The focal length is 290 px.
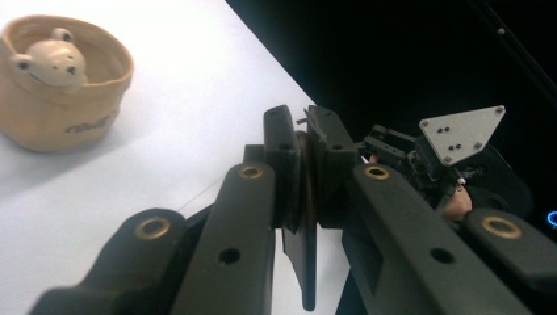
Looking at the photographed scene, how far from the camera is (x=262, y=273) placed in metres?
0.051

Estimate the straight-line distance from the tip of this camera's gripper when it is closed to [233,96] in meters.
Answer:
0.336

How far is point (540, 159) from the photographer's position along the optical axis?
110.6 centimetres

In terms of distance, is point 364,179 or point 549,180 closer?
point 364,179

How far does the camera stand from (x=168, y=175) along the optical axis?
285 millimetres

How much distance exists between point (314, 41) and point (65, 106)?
1105 millimetres

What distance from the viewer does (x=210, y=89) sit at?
1.312 ft

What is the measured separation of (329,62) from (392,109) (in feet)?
1.086

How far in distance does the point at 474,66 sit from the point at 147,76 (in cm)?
113.4

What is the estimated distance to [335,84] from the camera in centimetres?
121.8

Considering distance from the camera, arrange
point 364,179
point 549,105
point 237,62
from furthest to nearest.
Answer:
point 549,105 > point 237,62 > point 364,179

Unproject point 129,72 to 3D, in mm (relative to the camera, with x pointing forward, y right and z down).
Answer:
(223, -117, -67)

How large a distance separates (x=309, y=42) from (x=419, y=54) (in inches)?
16.81

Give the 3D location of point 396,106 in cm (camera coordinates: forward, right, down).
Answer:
(118.8, 49.1, -21.2)

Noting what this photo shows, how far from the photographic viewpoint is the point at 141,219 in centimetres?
6.4

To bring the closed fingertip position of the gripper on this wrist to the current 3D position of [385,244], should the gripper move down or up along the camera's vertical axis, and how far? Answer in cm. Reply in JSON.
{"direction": "down", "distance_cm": 2.3}

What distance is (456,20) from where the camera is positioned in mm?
983

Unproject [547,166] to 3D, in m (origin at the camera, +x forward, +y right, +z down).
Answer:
(1.111, 1.054, 0.033)

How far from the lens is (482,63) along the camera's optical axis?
101.6 centimetres

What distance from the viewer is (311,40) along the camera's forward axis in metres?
1.165

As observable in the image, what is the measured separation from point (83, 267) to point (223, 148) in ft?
0.624

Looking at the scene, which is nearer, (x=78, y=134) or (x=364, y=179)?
(x=364, y=179)

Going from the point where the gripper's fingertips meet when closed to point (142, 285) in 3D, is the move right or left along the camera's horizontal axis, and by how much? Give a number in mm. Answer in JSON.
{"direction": "left", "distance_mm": 28}

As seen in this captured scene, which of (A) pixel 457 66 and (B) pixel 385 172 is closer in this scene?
(B) pixel 385 172

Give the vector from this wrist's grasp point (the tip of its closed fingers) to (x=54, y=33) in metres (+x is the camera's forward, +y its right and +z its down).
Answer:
(0.059, -0.137, -0.069)

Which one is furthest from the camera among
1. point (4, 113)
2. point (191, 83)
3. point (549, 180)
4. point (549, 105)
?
point (549, 180)

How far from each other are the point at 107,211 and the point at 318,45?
1.106m
